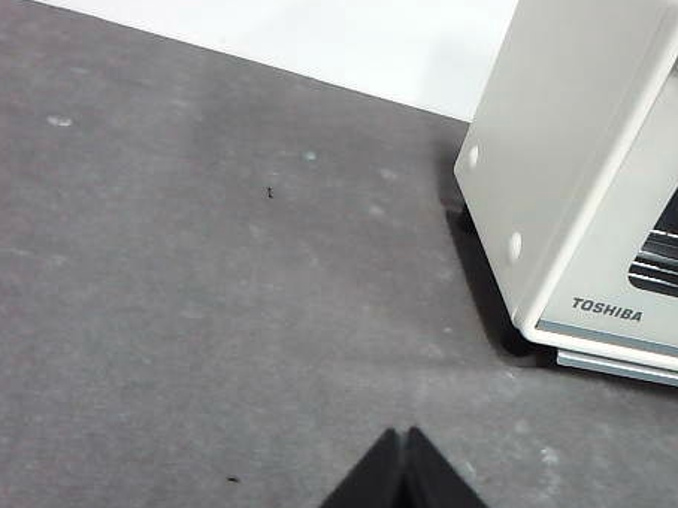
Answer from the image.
Operator: Advance the TCP 30 cm along its approach direction: would it remain short of the cream toaster oven?
[a] No [b] Yes
Robot: a
Operator: Shift needed to aim at the cream toaster oven, excluding any forward motion?
[a] 11.7 cm right; 1.2 cm up [b] 11.7 cm left; 1.2 cm up
Robot: a
